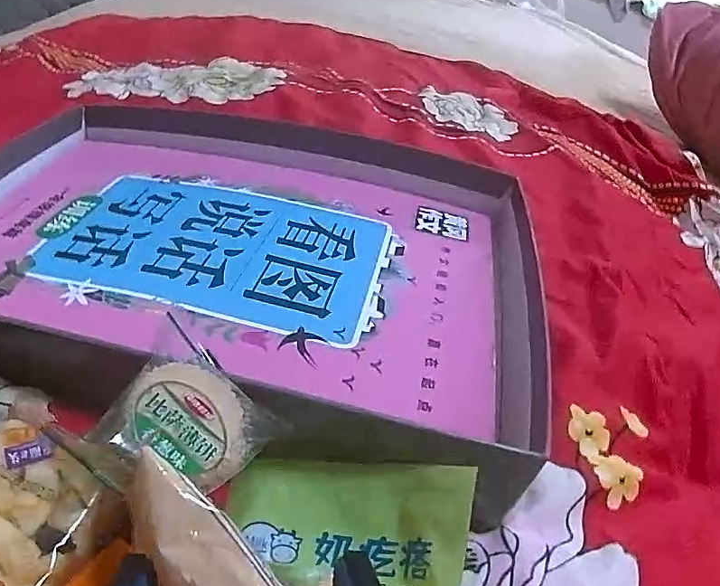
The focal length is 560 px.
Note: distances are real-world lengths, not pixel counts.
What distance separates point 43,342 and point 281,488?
0.092 meters

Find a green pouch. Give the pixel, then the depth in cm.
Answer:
(361, 524), 14.4 cm

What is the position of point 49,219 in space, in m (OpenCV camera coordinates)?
(-0.165, -0.048, 0.268)

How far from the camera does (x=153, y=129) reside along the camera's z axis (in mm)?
352

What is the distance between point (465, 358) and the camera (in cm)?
22.4

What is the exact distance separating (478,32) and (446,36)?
16.1cm

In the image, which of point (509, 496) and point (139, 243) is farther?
point (139, 243)

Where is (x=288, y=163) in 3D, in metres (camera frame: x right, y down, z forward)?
(-0.043, -0.084, 0.351)

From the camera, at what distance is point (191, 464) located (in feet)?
0.423

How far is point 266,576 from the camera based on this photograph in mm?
93

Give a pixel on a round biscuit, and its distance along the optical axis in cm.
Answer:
(191, 416), 13.5 cm

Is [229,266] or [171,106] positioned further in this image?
[171,106]

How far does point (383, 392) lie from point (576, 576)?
0.310 feet

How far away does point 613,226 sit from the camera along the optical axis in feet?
1.187

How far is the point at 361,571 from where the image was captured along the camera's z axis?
0.097 meters

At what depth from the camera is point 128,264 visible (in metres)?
0.241

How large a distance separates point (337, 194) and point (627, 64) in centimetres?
125.8

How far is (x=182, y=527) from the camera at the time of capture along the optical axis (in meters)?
0.095

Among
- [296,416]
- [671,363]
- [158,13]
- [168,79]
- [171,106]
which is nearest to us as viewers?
[296,416]
